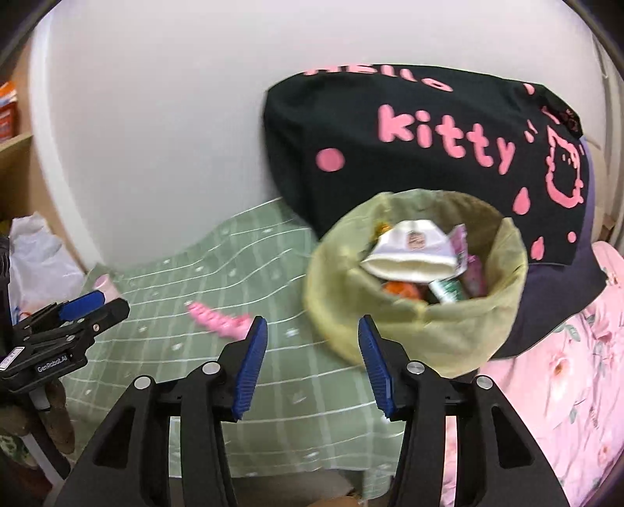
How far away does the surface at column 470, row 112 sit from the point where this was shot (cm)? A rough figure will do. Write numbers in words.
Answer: Twenty-nine centimetres
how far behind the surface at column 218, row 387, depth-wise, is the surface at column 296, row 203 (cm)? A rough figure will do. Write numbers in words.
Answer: Thirty-three centimetres
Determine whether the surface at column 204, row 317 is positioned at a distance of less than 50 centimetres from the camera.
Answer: Yes
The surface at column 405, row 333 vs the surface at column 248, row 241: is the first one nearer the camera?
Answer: Yes
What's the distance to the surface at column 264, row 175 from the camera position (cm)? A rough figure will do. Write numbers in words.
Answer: Forty-four centimetres
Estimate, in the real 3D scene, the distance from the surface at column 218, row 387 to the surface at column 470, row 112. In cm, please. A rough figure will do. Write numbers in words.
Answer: Forty-eight centimetres
